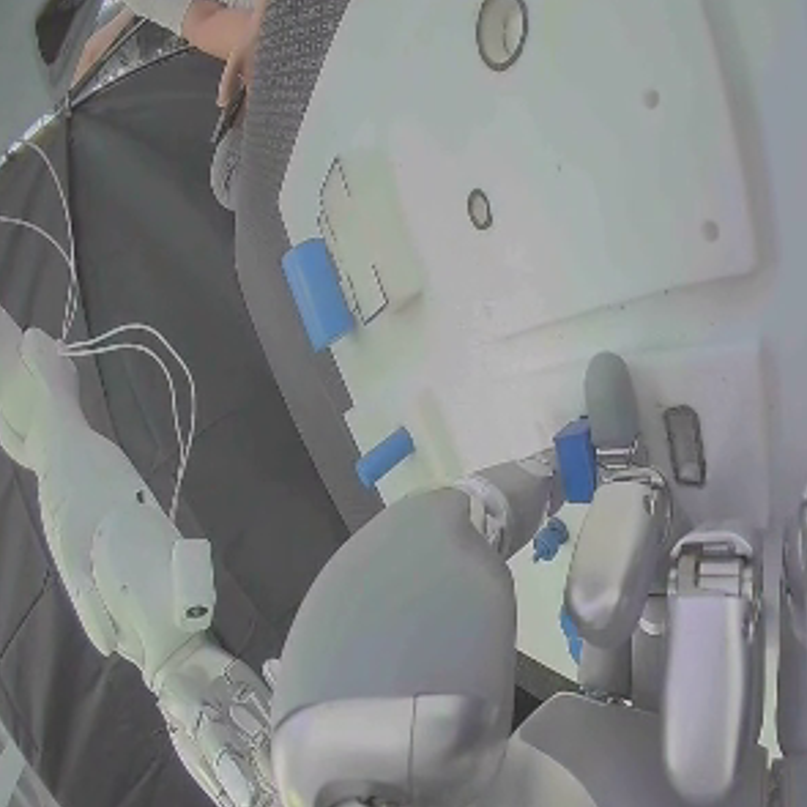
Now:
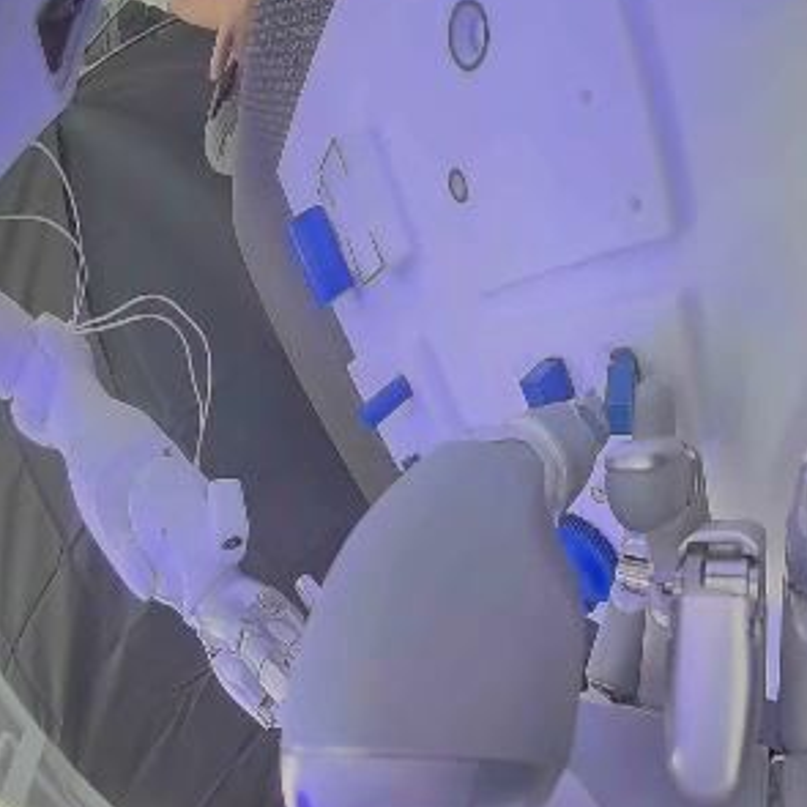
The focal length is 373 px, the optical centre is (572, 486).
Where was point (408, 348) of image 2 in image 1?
[412, 398]
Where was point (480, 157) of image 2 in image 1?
[509, 173]
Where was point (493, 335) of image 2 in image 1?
[514, 387]
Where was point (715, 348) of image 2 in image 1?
[793, 409]
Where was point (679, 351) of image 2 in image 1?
[754, 412]
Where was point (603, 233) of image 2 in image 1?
[666, 267]
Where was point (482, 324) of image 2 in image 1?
[501, 374]
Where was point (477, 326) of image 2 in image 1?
[495, 377]
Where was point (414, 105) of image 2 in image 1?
[430, 117]
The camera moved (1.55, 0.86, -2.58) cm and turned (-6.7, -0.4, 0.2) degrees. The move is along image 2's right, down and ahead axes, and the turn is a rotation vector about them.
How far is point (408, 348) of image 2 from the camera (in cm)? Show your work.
Match in image 1: (412, 398)
Lens distortion: too large to triangulate
Depth ≈ 23.0 cm
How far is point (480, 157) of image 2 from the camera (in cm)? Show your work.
Match in image 1: (509, 173)
Lens distortion: too large to triangulate
Depth ≈ 12.0 cm
